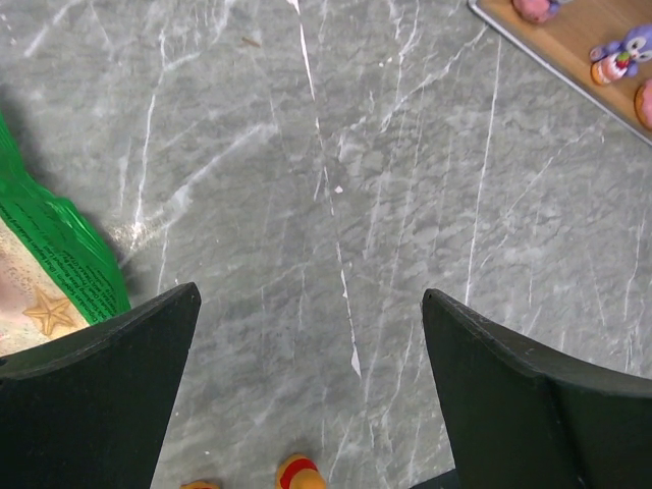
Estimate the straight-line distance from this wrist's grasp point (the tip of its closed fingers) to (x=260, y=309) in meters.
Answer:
0.157

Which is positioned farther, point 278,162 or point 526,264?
point 526,264

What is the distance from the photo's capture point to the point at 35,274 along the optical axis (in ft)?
0.609

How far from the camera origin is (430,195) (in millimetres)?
357

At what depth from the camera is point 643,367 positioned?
0.440m

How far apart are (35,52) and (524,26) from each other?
16.59 inches

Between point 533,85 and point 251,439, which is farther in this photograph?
point 533,85

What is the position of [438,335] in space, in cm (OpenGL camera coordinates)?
(3.6, -2.8, -12.7)

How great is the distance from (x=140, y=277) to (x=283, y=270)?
10.1 centimetres

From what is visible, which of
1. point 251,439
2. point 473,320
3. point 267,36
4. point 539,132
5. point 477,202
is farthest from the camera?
point 539,132

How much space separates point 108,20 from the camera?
10.79 inches

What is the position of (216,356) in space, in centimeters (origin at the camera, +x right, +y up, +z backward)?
(-7.7, -7.8, -28.5)

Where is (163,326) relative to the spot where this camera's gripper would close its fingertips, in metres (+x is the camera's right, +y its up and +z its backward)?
(-0.042, -0.006, 0.031)

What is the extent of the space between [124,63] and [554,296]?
1.418ft

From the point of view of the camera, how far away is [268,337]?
0.299 metres

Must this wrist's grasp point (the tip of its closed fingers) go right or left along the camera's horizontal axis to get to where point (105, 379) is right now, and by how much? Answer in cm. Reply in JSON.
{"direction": "left", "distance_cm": 4.2}

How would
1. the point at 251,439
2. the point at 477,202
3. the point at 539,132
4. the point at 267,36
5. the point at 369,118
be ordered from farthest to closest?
the point at 539,132
the point at 477,202
the point at 369,118
the point at 267,36
the point at 251,439

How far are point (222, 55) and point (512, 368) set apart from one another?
30.2 centimetres

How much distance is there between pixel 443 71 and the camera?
371 millimetres

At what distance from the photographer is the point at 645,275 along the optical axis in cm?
45.2

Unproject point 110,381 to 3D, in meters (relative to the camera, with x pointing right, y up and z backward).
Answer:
(-0.049, -0.030, -0.090)

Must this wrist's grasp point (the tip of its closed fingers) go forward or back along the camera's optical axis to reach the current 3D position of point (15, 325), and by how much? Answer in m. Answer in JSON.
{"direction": "forward", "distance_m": 0.029}

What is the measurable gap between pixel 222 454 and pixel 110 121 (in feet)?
0.806

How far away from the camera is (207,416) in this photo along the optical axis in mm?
280

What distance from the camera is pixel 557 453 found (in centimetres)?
6.4

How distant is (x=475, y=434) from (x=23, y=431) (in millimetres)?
93

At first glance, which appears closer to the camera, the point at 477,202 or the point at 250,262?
the point at 250,262
